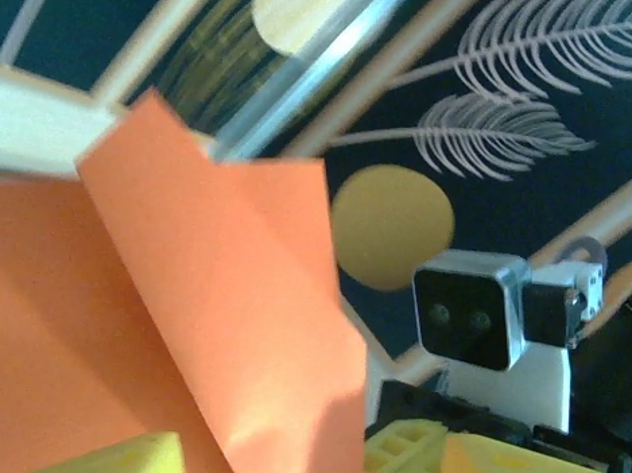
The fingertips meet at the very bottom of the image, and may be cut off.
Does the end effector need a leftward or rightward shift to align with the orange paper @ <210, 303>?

Confirmed: left.

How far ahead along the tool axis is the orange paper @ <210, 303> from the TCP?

Roughly 1.6 inches.

